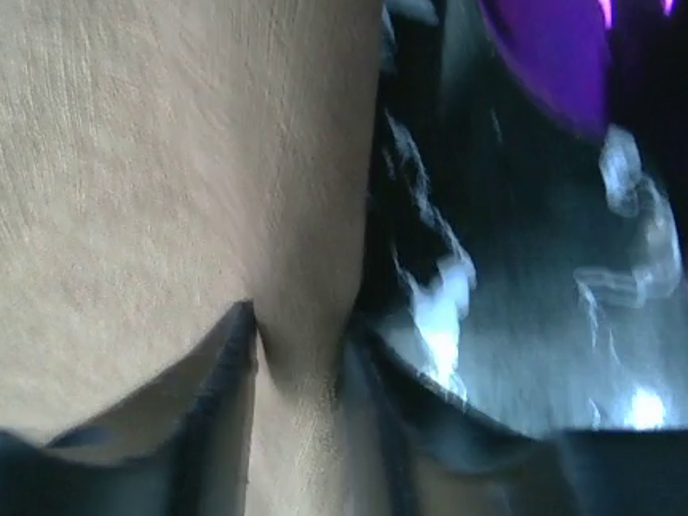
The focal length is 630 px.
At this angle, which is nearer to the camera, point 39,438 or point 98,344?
point 98,344

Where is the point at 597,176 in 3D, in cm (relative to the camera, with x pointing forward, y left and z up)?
(11.1, -4.4, 1.4)

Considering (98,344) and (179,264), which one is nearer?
(179,264)

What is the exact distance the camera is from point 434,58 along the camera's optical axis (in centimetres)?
11.0

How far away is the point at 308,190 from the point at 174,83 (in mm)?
38

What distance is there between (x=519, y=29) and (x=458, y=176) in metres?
0.030

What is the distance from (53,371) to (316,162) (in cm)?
16.3

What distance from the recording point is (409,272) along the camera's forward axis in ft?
0.456

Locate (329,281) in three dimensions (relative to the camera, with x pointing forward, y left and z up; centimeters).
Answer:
(13.4, 0.3, -0.5)

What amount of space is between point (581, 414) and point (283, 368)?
6.8cm

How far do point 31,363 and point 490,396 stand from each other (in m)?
0.175

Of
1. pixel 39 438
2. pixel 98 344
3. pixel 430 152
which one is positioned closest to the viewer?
pixel 430 152

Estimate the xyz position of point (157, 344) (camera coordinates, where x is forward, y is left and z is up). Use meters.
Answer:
(0.189, 0.057, -0.026)

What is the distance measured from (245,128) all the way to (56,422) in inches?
7.44

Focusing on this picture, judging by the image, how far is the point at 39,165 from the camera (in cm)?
15.9

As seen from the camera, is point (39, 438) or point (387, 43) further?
point (39, 438)

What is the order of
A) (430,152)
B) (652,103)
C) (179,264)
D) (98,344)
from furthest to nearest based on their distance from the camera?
(98,344), (179,264), (430,152), (652,103)

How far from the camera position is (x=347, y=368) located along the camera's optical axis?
122mm

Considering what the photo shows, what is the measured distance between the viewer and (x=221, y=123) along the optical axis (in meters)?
0.127

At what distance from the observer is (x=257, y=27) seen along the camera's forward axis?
0.109 metres

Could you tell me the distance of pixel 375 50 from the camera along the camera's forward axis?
0.358ft

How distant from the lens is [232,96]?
12.1 cm

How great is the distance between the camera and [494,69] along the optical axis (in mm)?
107
